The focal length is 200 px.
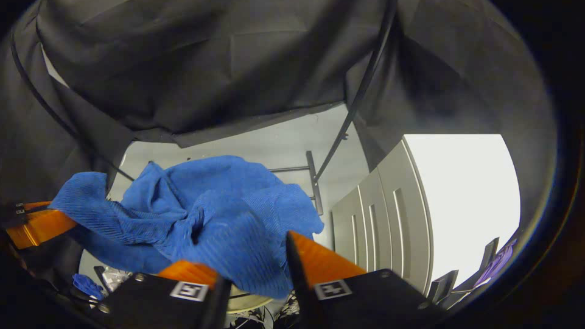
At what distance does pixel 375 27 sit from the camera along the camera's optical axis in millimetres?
635

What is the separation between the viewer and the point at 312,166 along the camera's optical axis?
3.228 ft

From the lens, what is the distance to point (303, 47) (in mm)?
699

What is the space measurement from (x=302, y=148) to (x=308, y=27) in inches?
26.79

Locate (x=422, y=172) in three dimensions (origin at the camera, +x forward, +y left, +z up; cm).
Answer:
(28.6, -23.1, -2.1)

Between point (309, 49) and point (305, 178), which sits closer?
point (309, 49)

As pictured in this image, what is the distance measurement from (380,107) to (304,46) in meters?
0.57

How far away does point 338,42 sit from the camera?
71.3 cm

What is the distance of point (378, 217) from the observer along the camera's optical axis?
0.42 m

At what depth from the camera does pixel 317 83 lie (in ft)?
3.06

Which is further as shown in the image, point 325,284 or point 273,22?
point 273,22

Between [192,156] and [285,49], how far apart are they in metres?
0.77

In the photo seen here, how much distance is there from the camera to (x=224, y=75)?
72.8cm

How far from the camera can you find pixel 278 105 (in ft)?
3.29

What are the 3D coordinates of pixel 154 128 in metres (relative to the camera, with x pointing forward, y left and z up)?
(0.870, 0.764, 0.215)

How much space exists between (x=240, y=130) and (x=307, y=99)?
1.383ft

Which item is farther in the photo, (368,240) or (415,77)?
(415,77)
